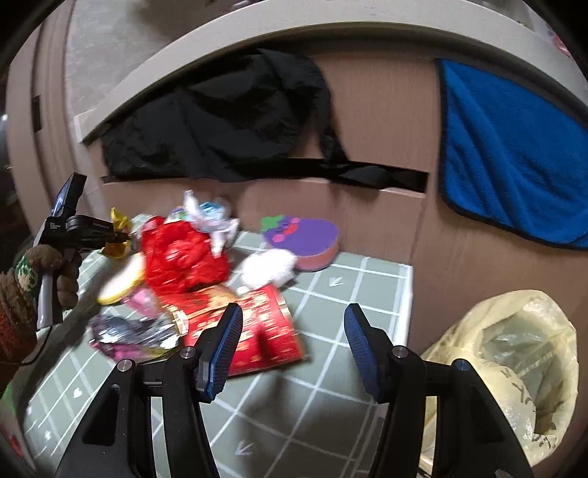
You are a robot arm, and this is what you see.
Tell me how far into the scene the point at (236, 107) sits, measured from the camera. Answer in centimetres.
23.9 cm
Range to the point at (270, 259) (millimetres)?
246 mm
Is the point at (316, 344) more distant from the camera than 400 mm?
no
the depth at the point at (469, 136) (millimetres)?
150 mm
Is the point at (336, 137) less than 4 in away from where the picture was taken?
no
